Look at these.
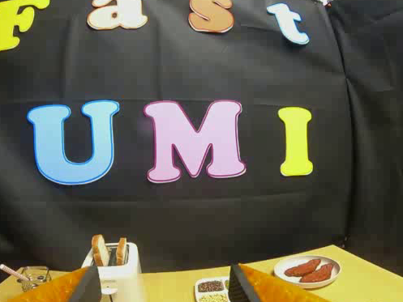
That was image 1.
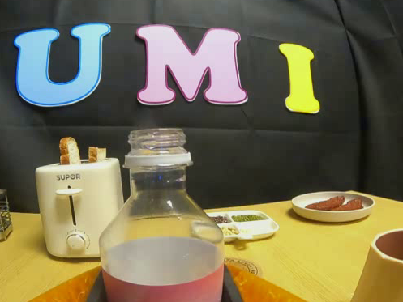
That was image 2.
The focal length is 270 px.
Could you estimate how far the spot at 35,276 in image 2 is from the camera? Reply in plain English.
The camera depth at the spot at 35,276 in image 2 is 25.5 cm.

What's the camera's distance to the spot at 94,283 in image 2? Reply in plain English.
The picture puts the spot at 94,283 in image 2 at a depth of 10.9 cm.

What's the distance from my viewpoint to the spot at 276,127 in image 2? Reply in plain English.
The spot at 276,127 in image 2 is at a depth of 86.2 cm.

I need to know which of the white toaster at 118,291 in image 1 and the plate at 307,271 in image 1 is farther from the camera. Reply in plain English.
In terms of distance to the camera, between the white toaster at 118,291 in image 1 and the plate at 307,271 in image 1 the larger belongs to the plate.

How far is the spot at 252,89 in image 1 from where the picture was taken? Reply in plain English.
The camera depth at the spot at 252,89 in image 1 is 96.8 cm.

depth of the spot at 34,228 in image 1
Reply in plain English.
From where the picture was taken, the spot at 34,228 in image 1 is about 70.0 cm away.

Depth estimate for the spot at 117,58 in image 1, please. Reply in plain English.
The spot at 117,58 in image 1 is at a depth of 82.8 cm.

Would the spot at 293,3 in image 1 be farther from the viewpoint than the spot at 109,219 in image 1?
yes

